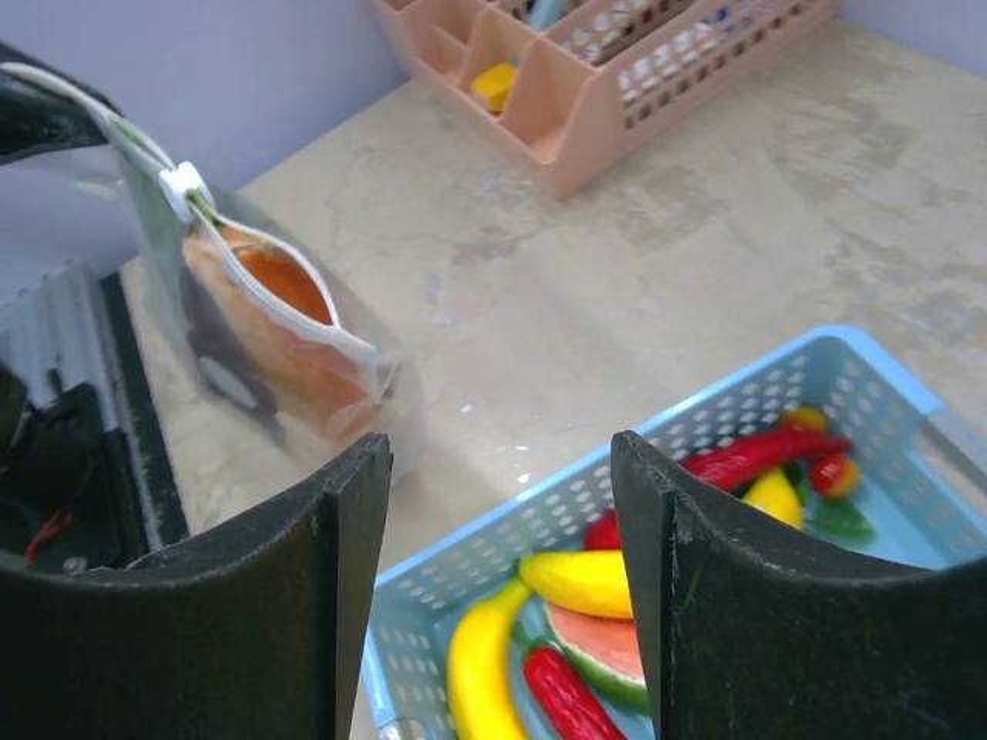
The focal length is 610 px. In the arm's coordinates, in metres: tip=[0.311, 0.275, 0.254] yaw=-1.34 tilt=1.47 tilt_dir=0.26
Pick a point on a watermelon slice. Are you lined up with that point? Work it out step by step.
Watermelon slice: at (602, 648)
Going straight down, the gripper lands at: (609, 614)
Gap right in the picture ≈ -0.005 m
Gap up in the picture ≈ -0.017 m
Picture right, in the arm's axes = (cos(yaw), sin(yaw)) = (cos(-1.34), sin(-1.34)) = (0.229, -0.973)
Picture up, in the arm's axes = (-sin(yaw), cos(yaw)) = (0.973, 0.229)
Move = gap right * picture right + gap up * picture up = -0.005 * (0.229, -0.973) + (-0.017) * (0.973, 0.229) = (-0.018, 0.001) m
Goal = tip + move = (0.311, 0.275) + (-0.018, 0.001) = (0.293, 0.276) m
Length of the move = sqrt((-0.018)^2 + 0.001^2) = 0.018 m
Lined up (within 0.02 m)? 0.018 < 0.02, so yes
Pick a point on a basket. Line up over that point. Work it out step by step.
Basket: at (930, 523)
Going straight down, the gripper lands at: (609, 614)
Gap right in the picture ≈ 0.168 m
Gap up in the picture ≈ 0.036 m
Picture right, in the arm's axes = (cos(yaw), sin(yaw)) = (cos(-1.34), sin(-1.34)) = (0.229, -0.973)
Picture up, in the arm's axes = (-sin(yaw), cos(yaw)) = (0.973, 0.229)
Move = gap right * picture right + gap up * picture up = 0.168 * (0.229, -0.973) + 0.036 * (0.973, 0.229) = (0.074, -0.155) m
Goal = tip + move = (0.311, 0.275) + (0.074, -0.155) = (0.385, 0.120) m
Length of the move = sqrt(0.074^2 + (-0.155)^2) = 0.172 m
Lined up already (within 0.02 m)? 0.172 >= 0.02, so no
